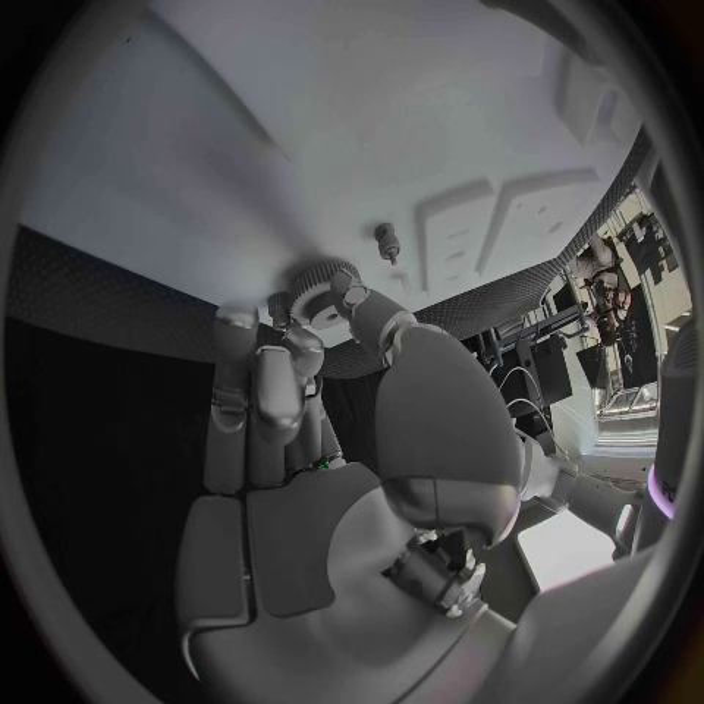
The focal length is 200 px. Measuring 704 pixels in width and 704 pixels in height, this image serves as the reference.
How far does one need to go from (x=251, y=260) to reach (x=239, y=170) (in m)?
0.054

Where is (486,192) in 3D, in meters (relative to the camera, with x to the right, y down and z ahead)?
(0.087, -0.079, 0.089)

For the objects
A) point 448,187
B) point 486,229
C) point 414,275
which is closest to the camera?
point 448,187

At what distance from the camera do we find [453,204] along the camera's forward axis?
9.7cm

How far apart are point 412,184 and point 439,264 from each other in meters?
0.082

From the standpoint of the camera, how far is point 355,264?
0.145 meters

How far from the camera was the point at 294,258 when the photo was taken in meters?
0.123

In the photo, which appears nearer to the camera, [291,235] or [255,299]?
[291,235]

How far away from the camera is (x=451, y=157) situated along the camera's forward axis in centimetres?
7.4

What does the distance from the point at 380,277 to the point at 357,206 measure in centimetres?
7.8

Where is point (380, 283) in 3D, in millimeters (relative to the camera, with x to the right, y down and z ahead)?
(32, -50, 179)

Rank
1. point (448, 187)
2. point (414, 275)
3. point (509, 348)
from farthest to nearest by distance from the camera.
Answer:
point (509, 348), point (414, 275), point (448, 187)

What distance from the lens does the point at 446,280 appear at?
0.184 metres

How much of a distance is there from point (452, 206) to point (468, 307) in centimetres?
27.2

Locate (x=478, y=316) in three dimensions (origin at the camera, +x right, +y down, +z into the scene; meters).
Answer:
(0.303, -0.064, 0.390)

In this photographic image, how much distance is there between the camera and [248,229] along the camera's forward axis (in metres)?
0.091

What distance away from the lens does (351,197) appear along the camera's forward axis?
91mm

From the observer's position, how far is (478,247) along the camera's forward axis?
141mm

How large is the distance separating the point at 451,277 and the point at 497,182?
99 mm

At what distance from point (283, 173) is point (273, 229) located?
0.030 metres

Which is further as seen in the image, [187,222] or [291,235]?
[291,235]

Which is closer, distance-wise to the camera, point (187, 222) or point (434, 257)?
point (187, 222)

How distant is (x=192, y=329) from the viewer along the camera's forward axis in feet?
0.524
